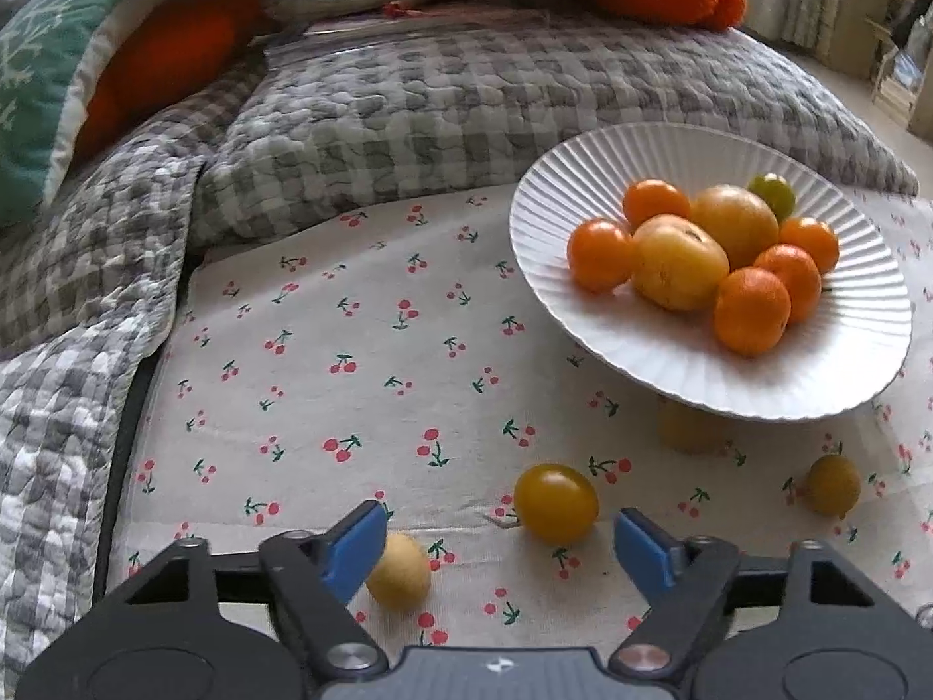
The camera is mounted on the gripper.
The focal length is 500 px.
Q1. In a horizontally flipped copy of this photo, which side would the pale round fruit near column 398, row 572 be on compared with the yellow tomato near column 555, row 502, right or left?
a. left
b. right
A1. b

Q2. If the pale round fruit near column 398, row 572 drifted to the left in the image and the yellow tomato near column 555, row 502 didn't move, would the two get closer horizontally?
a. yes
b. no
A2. b

